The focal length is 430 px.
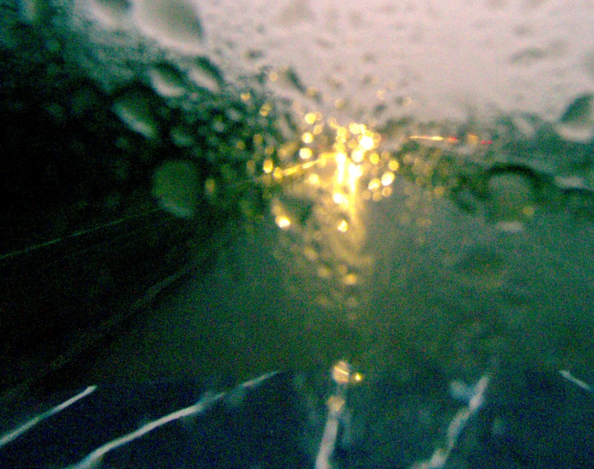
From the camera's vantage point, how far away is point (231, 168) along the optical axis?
29770mm

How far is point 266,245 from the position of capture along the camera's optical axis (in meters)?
8.11

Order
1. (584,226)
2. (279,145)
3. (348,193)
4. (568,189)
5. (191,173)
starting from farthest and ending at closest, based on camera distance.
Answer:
(279,145), (191,173), (568,189), (584,226), (348,193)

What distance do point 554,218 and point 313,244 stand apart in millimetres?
6409

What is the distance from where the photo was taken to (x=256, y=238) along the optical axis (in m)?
8.60

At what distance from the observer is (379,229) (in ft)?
31.6

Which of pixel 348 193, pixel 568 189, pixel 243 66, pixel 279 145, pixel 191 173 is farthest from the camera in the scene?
pixel 279 145

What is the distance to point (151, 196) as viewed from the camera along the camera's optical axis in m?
17.0

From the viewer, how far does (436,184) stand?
64.1ft

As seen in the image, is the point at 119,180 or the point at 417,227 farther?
the point at 119,180

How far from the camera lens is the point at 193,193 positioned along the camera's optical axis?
1863 centimetres

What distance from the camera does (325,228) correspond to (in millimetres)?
9332

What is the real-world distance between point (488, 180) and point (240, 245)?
52.2 feet

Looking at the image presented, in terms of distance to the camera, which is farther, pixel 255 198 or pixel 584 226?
pixel 255 198

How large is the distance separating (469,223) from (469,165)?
20.3 m

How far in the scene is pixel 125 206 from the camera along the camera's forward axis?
47.9 ft

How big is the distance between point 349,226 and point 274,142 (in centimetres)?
5911

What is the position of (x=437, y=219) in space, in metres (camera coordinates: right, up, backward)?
(3.53, 0.35, -10.49)

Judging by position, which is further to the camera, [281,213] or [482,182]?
[482,182]

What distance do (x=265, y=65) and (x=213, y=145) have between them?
34.7m

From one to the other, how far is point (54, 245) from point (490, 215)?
9970mm

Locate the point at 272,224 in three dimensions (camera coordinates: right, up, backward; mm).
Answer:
(-549, 270, -10261)

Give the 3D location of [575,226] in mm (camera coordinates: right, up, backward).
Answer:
(6252, 148, -9101)
